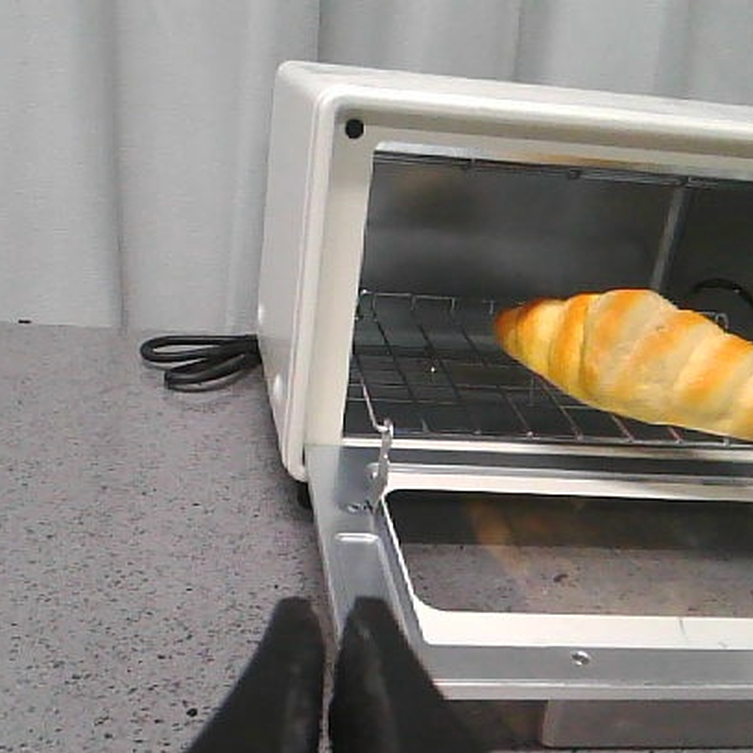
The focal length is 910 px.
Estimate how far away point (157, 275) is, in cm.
69.4
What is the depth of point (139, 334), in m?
0.679
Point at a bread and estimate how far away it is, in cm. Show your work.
Location: (639, 358)
Edges: (646, 420), (679, 311)
Size in the image = √((679 − 646)² + (420 − 311)²) = 114 px
True size ≈ 5.3 cm
Distance from the camera = focal length × true size / size in the image = 910 × 5.3 / 114 = 42.3 cm
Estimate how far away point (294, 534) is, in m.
0.440
